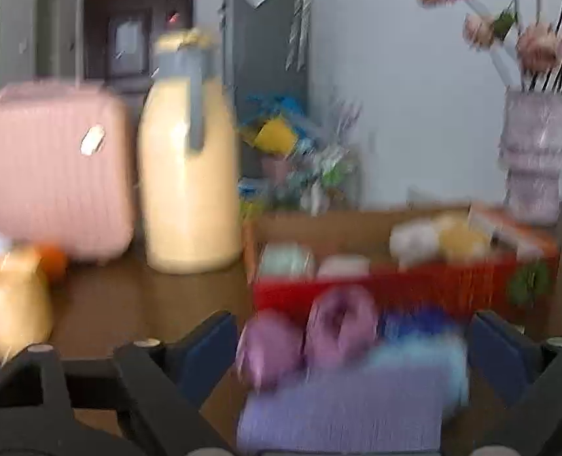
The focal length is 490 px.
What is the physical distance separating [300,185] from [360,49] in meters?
0.762

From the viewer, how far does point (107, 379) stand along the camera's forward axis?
9.1 cm

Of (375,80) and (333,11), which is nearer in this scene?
(375,80)

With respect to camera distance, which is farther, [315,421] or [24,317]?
[24,317]

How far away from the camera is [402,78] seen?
5.888 ft

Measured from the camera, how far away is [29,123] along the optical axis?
0.592 metres

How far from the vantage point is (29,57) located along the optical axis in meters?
2.993

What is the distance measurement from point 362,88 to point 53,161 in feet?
6.100

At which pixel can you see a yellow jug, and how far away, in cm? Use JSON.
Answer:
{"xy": [192, 166], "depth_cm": 61.7}

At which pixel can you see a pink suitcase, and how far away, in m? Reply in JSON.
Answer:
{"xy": [35, 166], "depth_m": 0.611}

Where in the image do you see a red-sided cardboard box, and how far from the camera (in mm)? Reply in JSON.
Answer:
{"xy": [404, 291], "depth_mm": 450}

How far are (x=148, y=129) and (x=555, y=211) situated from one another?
27.48 inches

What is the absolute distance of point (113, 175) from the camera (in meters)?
0.644

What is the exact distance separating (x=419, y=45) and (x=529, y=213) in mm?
1065

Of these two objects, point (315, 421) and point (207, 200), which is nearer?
point (315, 421)

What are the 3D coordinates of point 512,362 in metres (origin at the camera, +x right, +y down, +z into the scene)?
(0.053, 0.032, 0.102)

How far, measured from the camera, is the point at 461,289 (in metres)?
0.457

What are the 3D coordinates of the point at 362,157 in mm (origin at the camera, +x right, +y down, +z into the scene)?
(391, -338, 2316)

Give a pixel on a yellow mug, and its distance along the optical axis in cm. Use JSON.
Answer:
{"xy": [2, 307], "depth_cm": 41.6}

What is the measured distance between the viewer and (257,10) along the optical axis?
3017mm

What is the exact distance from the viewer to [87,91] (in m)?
0.643

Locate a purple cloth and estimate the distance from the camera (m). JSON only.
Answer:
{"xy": [345, 408], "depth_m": 0.307}
